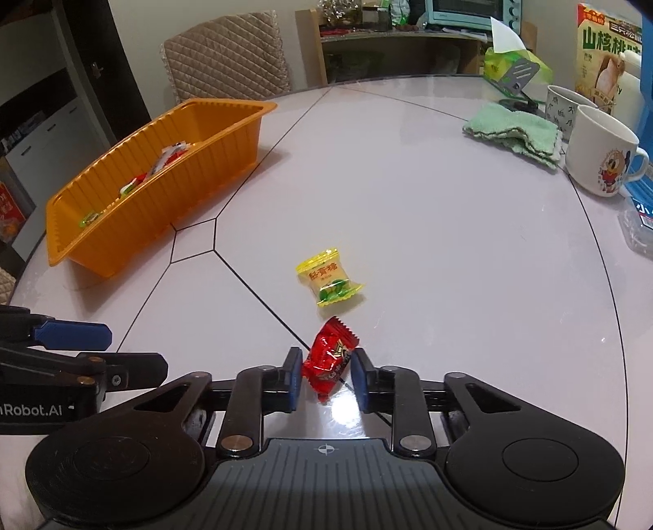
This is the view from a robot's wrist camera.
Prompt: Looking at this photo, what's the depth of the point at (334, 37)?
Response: 70.7 centimetres

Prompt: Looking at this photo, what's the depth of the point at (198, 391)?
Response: 7.6 centimetres

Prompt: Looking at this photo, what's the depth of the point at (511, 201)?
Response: 24.0 centimetres

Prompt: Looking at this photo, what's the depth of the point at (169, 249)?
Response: 26.2 centimetres

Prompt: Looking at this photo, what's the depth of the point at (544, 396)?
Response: 13.9 centimetres

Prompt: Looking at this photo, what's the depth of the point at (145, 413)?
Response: 6.0 centimetres

